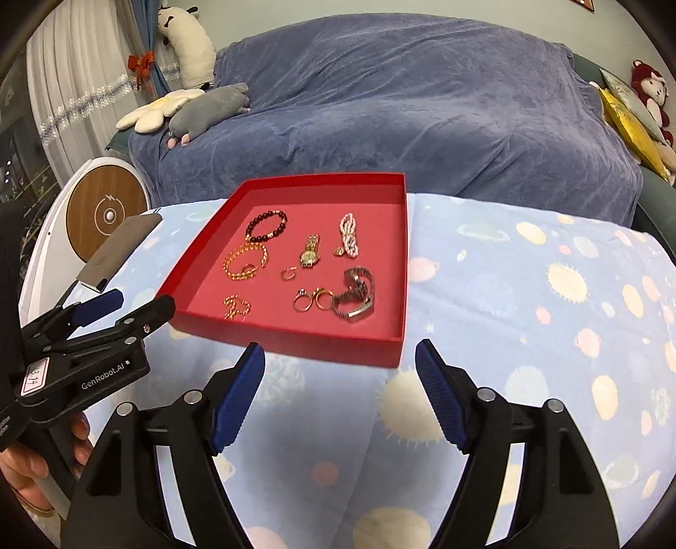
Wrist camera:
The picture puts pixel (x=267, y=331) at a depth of 18.6cm.
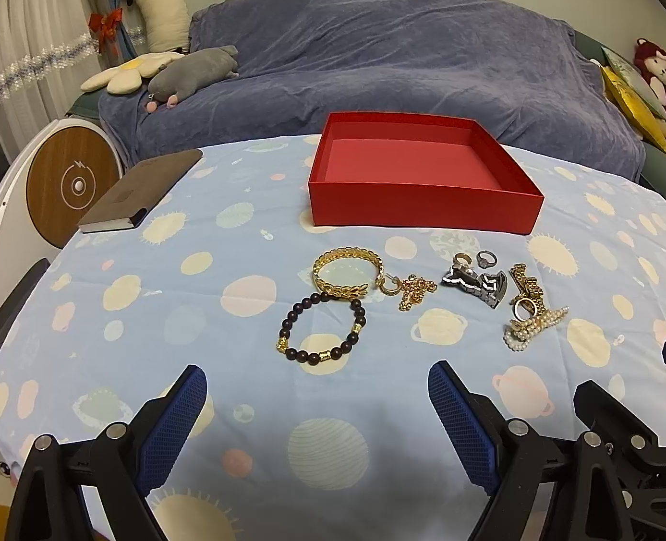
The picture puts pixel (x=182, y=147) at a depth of 90.2cm.
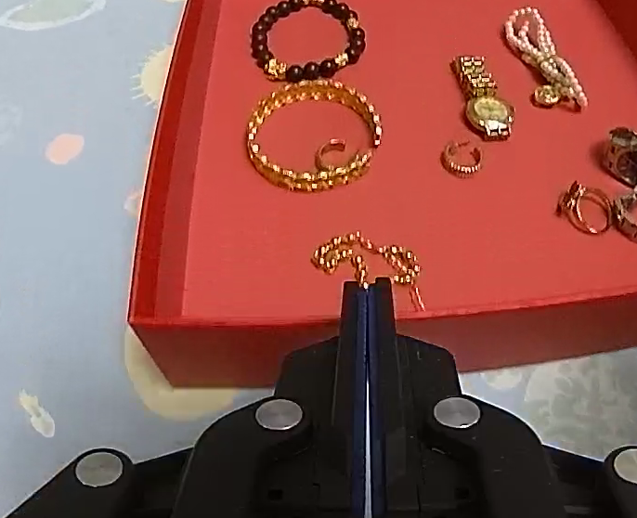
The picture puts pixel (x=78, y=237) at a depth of 21.5cm.
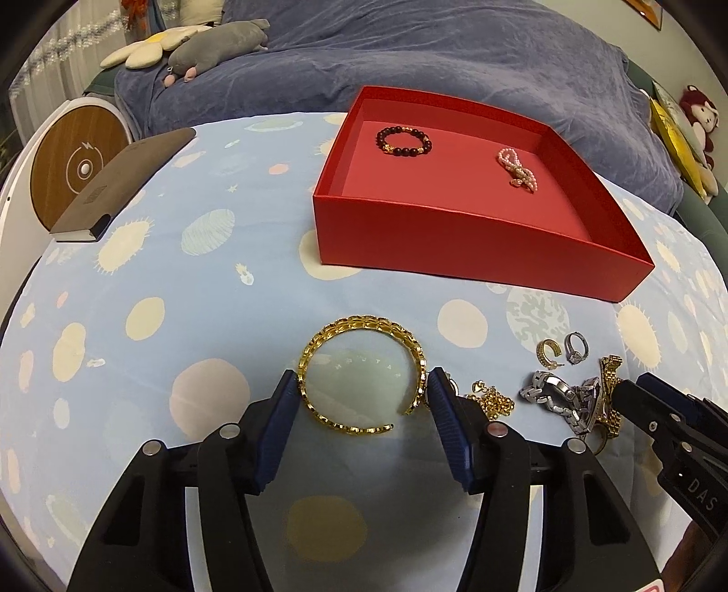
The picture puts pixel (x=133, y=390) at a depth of 11.7cm.
